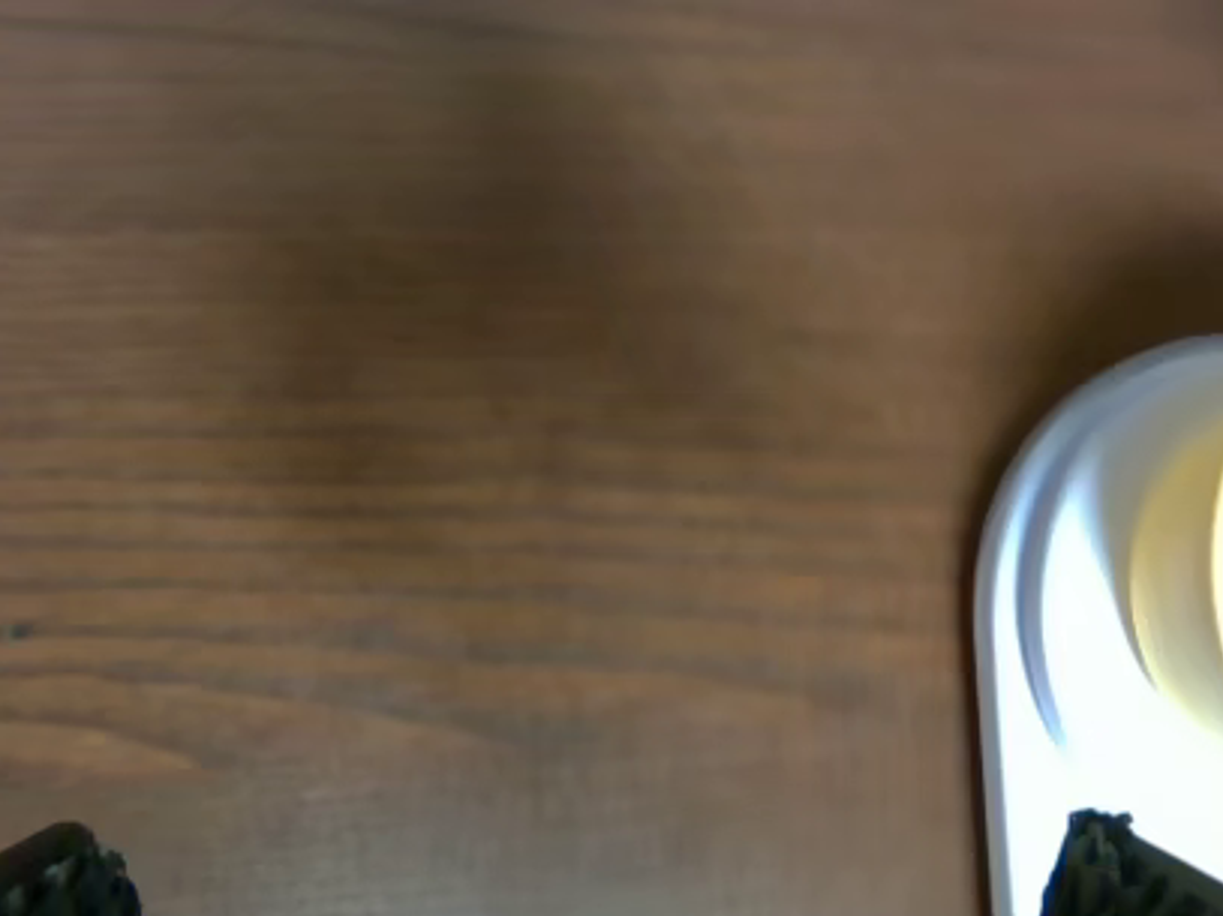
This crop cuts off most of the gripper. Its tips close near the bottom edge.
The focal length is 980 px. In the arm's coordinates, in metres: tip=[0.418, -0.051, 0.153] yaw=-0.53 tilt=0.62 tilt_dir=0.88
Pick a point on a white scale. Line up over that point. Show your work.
White scale: pixel (1089, 740)
Spot straight below the gripper: (515, 765)
Offset right in the image ≈ 0.136 m
Offset up in the image ≈ 0.009 m
Image right, in the arm's axes = (cos(yaw), sin(yaw)) = (cos(-0.53), sin(-0.53)) = (0.863, -0.506)
Image up, in the arm's axes = (-sin(yaw), cos(yaw)) = (0.506, 0.863)
Move = offset right · image right + offset up · image up = 0.136 · (0.863, -0.506) + 0.009 · (0.506, 0.863) = (0.122, -0.061) m
Target = tip + move = (0.418, -0.051) + (0.122, -0.061) = (0.540, -0.112) m
Distance to move = √(0.122² + (-0.061)²) = 0.136 m
Lined up before the move (within 0.02 m)? 0.136 ≥ 0.02, so no
